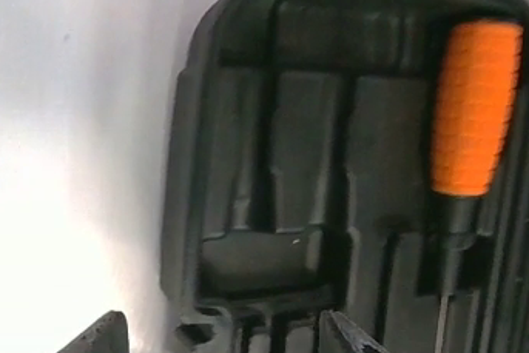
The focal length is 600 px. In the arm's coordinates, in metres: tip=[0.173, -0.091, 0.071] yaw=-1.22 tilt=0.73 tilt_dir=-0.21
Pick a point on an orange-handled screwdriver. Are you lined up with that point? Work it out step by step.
Orange-handled screwdriver: at (478, 79)
Going straight down, the gripper lands at: (140, 260)
Error right in the image: about 0.118 m
Error up in the image: about 0.059 m
Image right, in the arm's axes = (cos(yaw), sin(yaw)) = (cos(-1.22), sin(-1.22)) = (0.344, -0.939)
Image up, in the arm's axes = (-sin(yaw), cos(yaw)) = (0.939, 0.344)
Move = error right * image right + error up * image up = 0.118 * (0.344, -0.939) + 0.059 * (0.939, 0.344) = (0.096, -0.091) m
New position = tip + move = (0.173, -0.091) + (0.096, -0.091) = (0.269, -0.182) m
Distance to move = sqrt(0.096^2 + (-0.091)^2) = 0.132 m
Lined up (within 0.02 m)? 0.132 >= 0.02, so no
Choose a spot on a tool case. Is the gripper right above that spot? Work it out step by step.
Tool case: at (299, 207)
Going straight down, the gripper lands at: (140, 260)
Error right in the image: about 0.051 m
Error up in the image: about 0.017 m
Image right, in the arm's axes = (cos(yaw), sin(yaw)) = (cos(-1.22), sin(-1.22)) = (0.344, -0.939)
Image up, in the arm's axes = (-sin(yaw), cos(yaw)) = (0.939, 0.344)
Move = error right * image right + error up * image up = 0.051 * (0.344, -0.939) + 0.017 * (0.939, 0.344) = (0.034, -0.042) m
New position = tip + move = (0.173, -0.091) + (0.034, -0.042) = (0.207, -0.133) m
Distance to move = sqrt(0.034^2 + (-0.042)^2) = 0.054 m
Lined up (within 0.02 m)? 0.054 >= 0.02, so no
